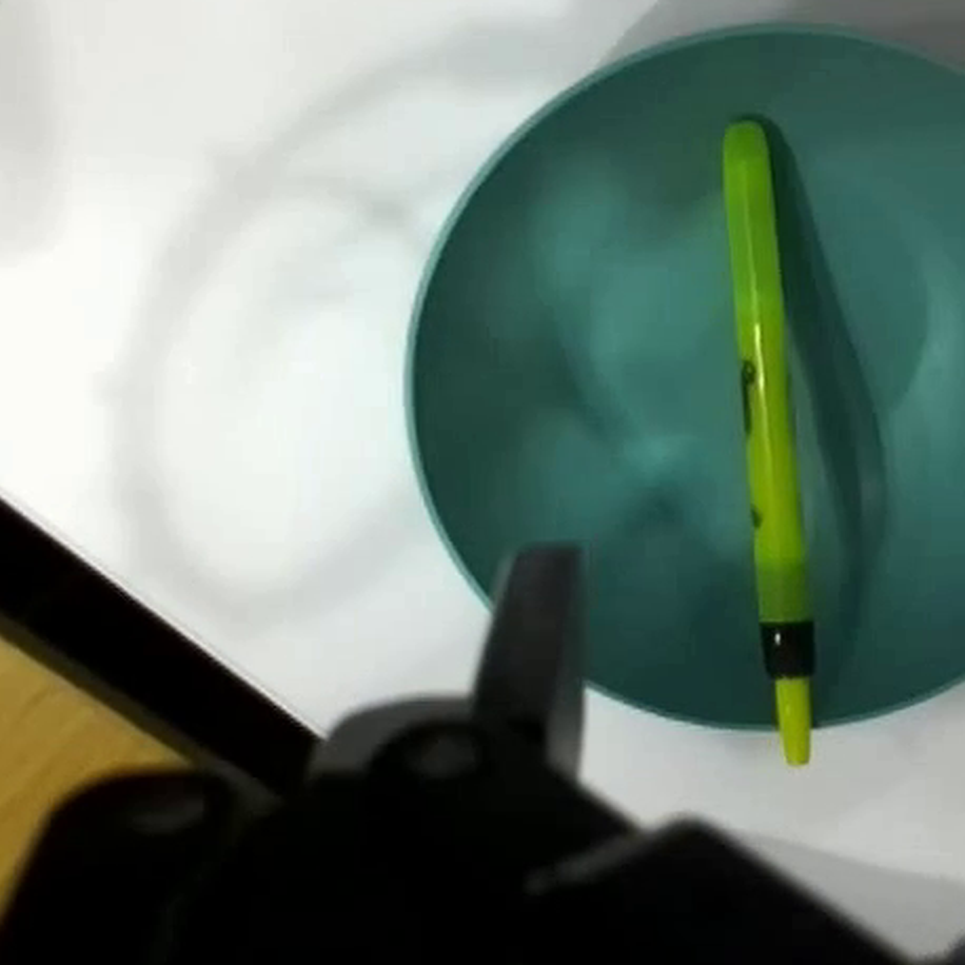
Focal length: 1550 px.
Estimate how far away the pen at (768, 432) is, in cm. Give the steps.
True span ≈ 15.7 cm
Opposite edges: (741, 121), (798, 763)
Span in the image = √((798 - 741)² + (763 - 121)²) = 645 px
Distance from the camera = focal length · true span / span in the image = 1550 · 15.7 / 645 = 37.7 cm
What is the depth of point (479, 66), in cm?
38.0
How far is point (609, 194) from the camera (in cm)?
37.9
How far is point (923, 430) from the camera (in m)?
0.415
